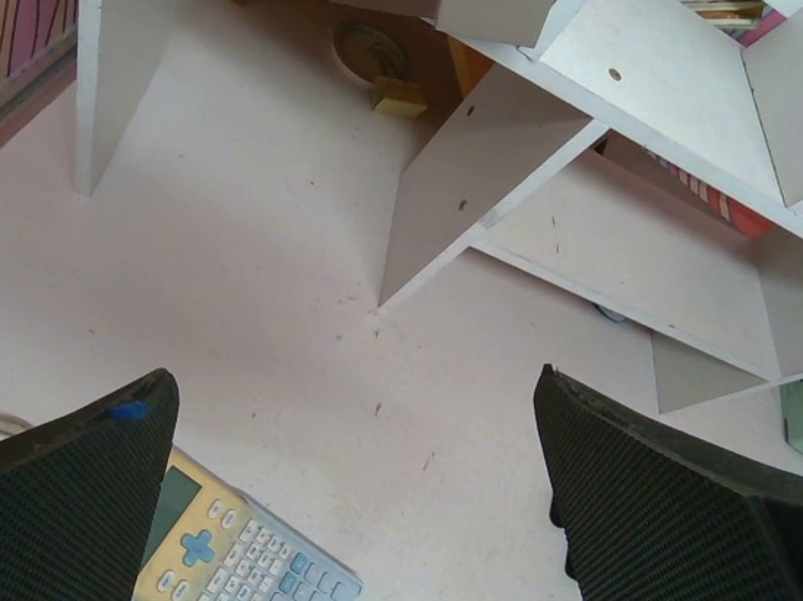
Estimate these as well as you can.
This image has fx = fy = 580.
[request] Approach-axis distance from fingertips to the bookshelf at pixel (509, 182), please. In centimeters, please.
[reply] approximately 19.9 centimeters
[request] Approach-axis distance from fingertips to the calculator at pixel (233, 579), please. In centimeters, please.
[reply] approximately 1.2 centimeters
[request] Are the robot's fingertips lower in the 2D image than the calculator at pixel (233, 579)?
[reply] no
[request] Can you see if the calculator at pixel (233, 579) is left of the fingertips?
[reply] yes
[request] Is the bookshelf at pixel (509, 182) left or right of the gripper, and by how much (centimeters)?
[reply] right by 9.1 centimeters
